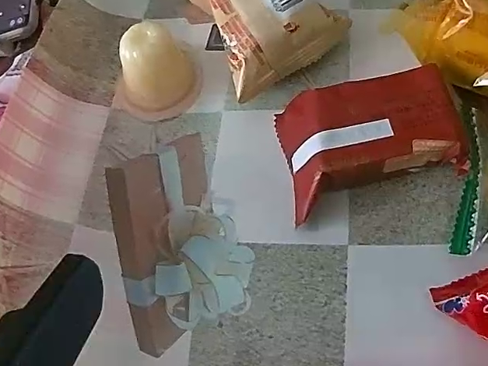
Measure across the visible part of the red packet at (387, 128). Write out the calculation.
Real span ≈ 7.5 cm
Opposite edges: (286, 162), (455, 107)
Span in pixels = √((455 - 286)² + (162 - 107)²) = 178 px
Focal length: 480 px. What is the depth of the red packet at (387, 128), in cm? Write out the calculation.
Depth = focal length · real span / span in pixels = 480 · 7.5 / 178 = 20.2 cm
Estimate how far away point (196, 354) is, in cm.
17.4
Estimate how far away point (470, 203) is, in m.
0.186
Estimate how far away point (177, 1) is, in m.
0.283
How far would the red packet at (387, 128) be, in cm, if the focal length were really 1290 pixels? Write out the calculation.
Depth = focal length · real span / span in pixels = 1290 · 7.5 / 178 = 54.4 cm
